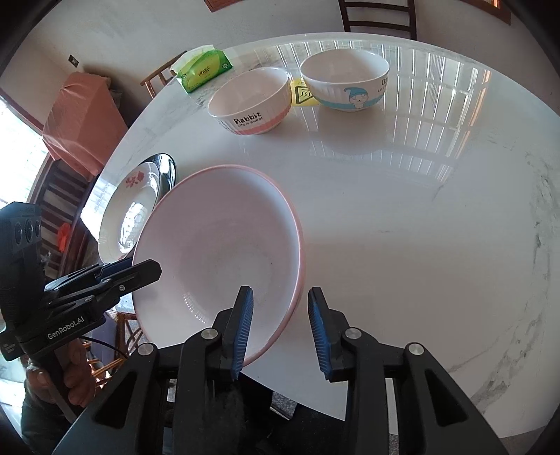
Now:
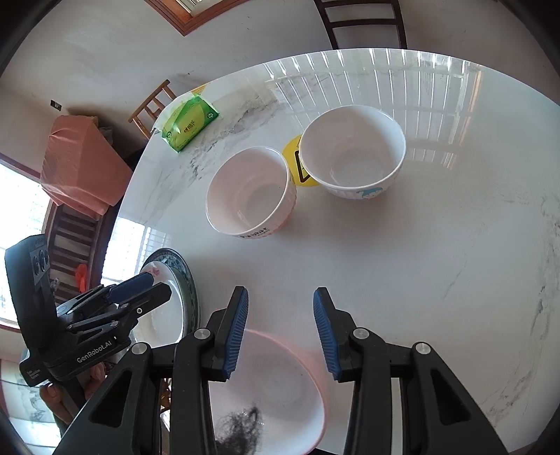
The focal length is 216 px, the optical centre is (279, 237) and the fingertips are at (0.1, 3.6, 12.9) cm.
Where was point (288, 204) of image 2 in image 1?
[283, 100]
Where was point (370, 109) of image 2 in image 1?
[364, 51]
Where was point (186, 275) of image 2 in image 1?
[169, 175]
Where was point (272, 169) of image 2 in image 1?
[273, 88]
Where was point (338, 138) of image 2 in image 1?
[334, 72]
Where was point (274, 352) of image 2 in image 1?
[243, 241]
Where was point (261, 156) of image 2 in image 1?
[264, 74]
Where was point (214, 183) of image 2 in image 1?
[218, 93]
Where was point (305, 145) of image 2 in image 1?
[305, 66]
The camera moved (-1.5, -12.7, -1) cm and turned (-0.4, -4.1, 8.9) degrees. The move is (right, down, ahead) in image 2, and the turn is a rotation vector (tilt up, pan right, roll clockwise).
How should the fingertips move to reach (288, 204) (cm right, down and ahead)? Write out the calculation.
Match in image 1: (283, 100)
Lens distortion: too large to triangulate
Depth by eye ≈ 22.6 cm
Right of the camera ≈ 1.0 cm
Down from the camera ≈ -3.6 cm
Offset = (right, down, depth) - fingertips = (1.0, -3.6, 22.6) - (0.1, 3.6, 12.9) = (0.9, -7.2, 9.7) cm
Between the fingers? no
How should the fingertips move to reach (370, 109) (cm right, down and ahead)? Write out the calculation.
Match in image 1: (364, 51)
Lens distortion: too large to triangulate
Depth by eye ≈ 19.4 cm
Right of the camera ≈ 10.2 cm
Down from the camera ≈ -14.4 cm
Offset = (right, down, depth) - fingertips = (10.2, -14.4, 19.4) - (0.1, 3.6, 12.9) = (10.1, -18.0, 6.5) cm
Between the fingers? no
